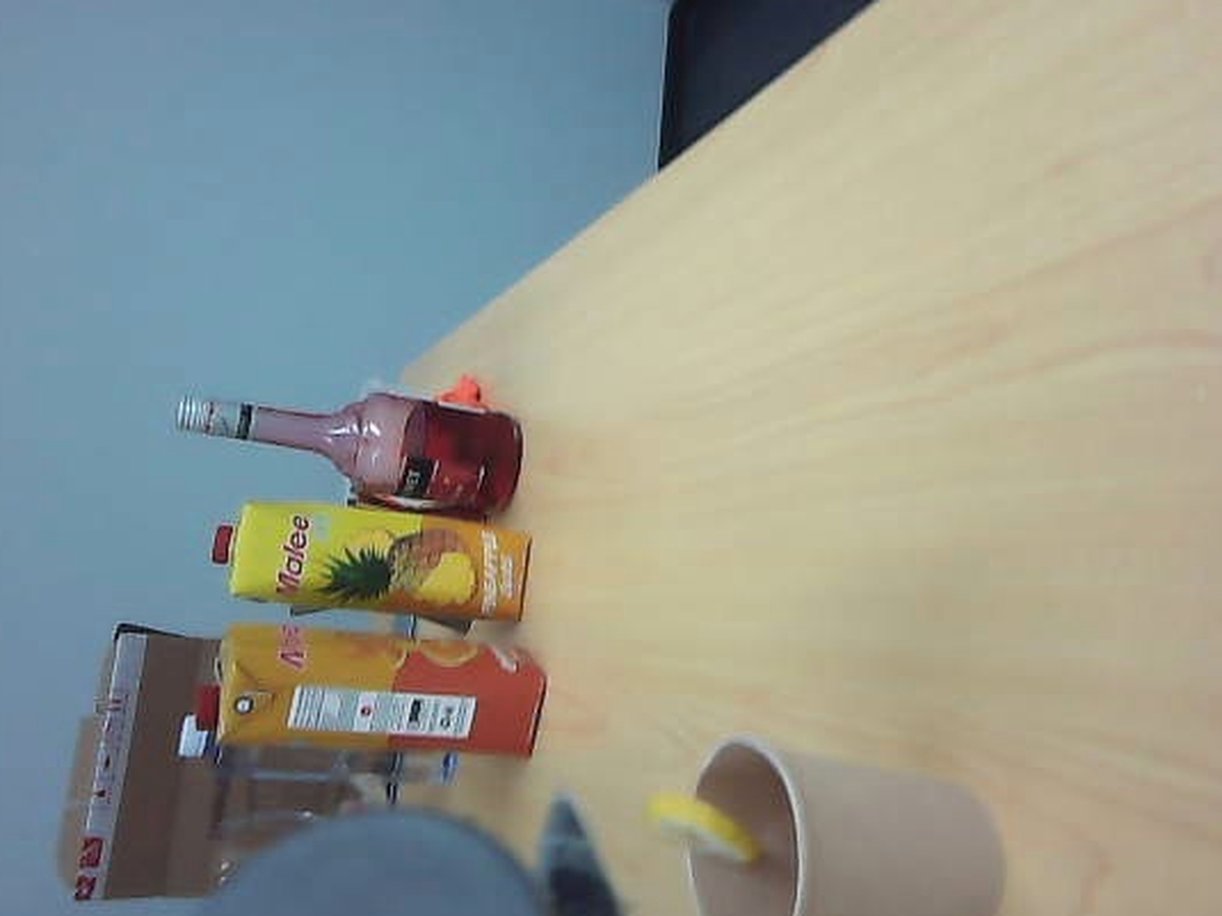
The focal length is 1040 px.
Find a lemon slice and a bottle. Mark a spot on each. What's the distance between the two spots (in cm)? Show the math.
Lemon slice: at (711, 832), depth ≈ 37.5 cm
Bottle: at (425, 455), depth ≈ 88.1 cm
Offset across the image ≈ 20.6 cm
Depth offset = 88.1 − 37.5 = 50.6 cm
Total distance = √(offset across the image² + depth offset²) = √(20.6² + 50.6²) = 54.6 cm
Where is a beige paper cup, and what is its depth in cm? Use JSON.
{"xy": [882, 860], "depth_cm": 34.4}
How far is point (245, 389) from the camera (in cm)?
167.3
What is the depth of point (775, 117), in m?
0.60
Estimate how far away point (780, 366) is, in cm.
55.4
